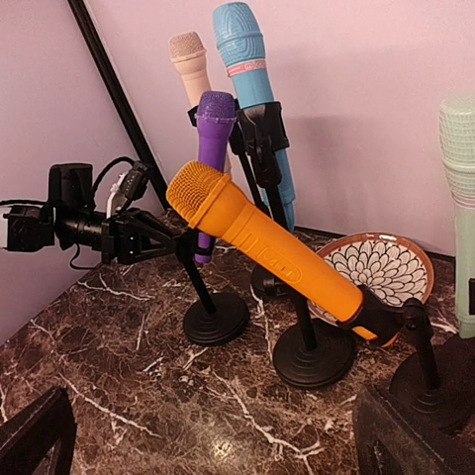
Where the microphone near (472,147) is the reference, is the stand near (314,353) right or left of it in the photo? left
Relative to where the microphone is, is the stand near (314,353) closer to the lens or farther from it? farther
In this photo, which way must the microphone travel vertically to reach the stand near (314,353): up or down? down
